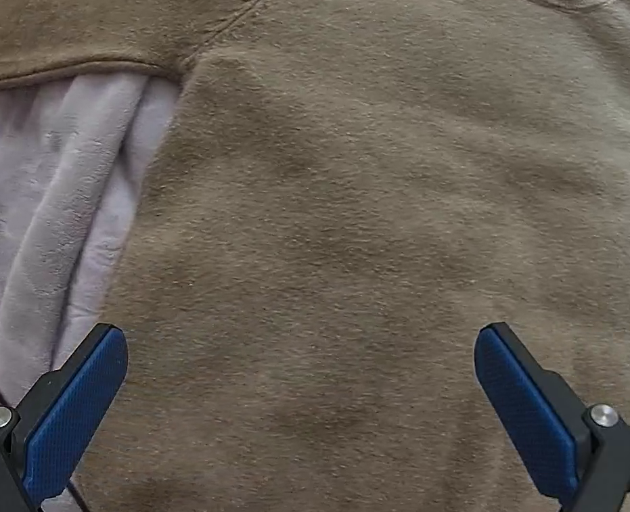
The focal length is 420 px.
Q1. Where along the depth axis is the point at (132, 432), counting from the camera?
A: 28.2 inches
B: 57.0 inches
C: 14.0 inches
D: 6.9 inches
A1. D

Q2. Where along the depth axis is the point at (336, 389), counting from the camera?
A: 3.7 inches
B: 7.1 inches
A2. B

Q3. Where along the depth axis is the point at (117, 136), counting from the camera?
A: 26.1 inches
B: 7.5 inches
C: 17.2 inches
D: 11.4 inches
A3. B

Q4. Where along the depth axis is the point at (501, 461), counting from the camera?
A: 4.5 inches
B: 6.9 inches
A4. B

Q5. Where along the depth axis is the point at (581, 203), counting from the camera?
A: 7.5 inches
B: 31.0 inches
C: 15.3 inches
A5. A

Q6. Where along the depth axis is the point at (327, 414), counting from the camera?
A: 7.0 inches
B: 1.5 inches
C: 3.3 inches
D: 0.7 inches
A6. A

